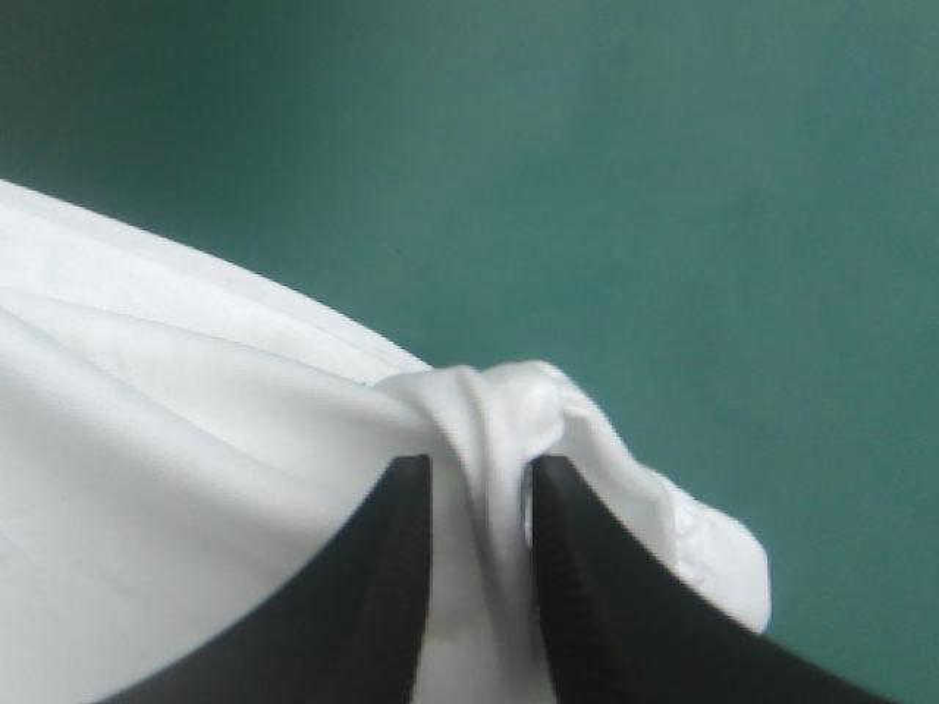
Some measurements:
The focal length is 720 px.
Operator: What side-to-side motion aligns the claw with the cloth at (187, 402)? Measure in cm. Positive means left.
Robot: 6.3
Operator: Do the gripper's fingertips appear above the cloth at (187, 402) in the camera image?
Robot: no
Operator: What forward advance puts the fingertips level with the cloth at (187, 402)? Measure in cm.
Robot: 4.1
